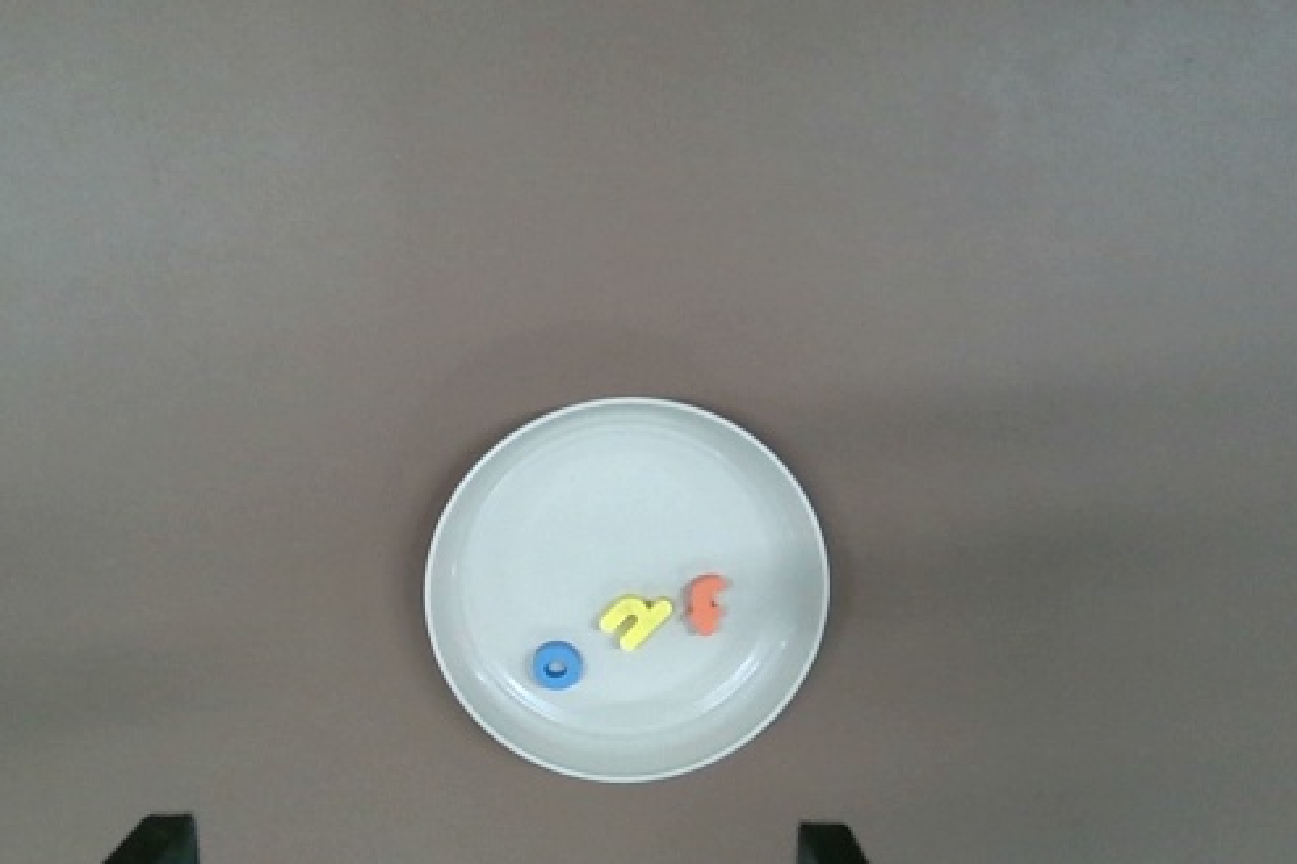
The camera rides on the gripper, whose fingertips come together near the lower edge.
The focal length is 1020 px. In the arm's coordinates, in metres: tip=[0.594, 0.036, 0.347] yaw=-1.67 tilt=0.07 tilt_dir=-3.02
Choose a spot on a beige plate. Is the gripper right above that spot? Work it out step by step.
Beige plate: at (620, 487)
Spot straight below the gripper: (534, 469)
Error right in the picture: about 0.042 m
Error up in the picture: about -0.010 m
Picture right, in the arm's axes = (cos(yaw), sin(yaw)) = (cos(-1.67), sin(-1.67)) = (-0.099, -0.995)
Picture up, in the arm's axes = (-sin(yaw), cos(yaw)) = (0.995, -0.099)
Move = error right * picture right + error up * picture up = 0.042 * (-0.099, -0.995) + (-0.010) * (0.995, -0.099) = (-0.014, -0.041) m
New position = tip + move = (0.594, 0.036) + (-0.014, -0.041) = (0.580, -0.005) m
Distance to move = sqrt((-0.014)^2 + (-0.041)^2) = 0.043 m
Lined up (within 0.02 m)? 0.043 >= 0.02, so no
